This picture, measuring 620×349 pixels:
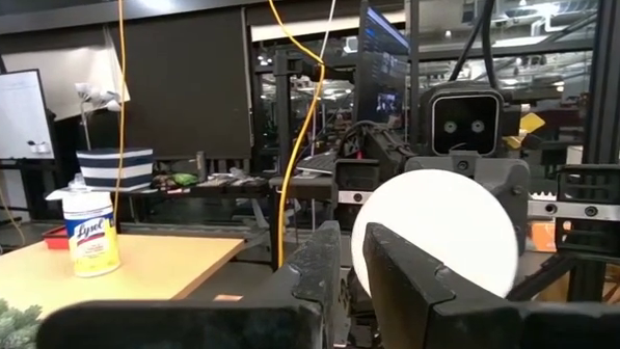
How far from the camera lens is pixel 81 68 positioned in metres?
3.358

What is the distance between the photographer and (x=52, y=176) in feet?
11.043

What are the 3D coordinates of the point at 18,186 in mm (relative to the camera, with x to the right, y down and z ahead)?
(-2862, 118, 3342)

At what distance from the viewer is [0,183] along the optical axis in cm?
333.0

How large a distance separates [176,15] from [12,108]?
1.725 metres

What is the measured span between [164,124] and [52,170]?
1.117 meters

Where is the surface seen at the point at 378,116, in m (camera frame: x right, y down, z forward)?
(0.231, -0.194, 1.128)

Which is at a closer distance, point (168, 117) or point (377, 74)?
point (377, 74)

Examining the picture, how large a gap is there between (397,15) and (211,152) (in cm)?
210.1

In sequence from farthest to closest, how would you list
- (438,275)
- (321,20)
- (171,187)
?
(321,20) > (171,187) > (438,275)

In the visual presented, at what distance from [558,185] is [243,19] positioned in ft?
10.762

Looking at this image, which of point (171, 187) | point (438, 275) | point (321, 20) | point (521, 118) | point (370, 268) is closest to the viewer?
point (438, 275)

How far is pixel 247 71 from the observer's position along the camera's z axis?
10.350ft

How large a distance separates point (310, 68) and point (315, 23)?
199.4 centimetres

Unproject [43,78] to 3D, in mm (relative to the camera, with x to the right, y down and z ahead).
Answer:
(-2666, -959, 3419)

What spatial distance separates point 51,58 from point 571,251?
14.285 ft

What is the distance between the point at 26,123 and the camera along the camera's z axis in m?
3.153

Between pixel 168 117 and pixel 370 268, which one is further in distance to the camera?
pixel 168 117

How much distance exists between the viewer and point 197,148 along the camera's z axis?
3.334m

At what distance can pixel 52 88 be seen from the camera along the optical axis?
3.417 m

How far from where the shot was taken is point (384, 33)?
1.068 meters

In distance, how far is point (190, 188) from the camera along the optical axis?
6.769ft

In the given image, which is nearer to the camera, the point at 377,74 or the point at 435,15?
the point at 377,74
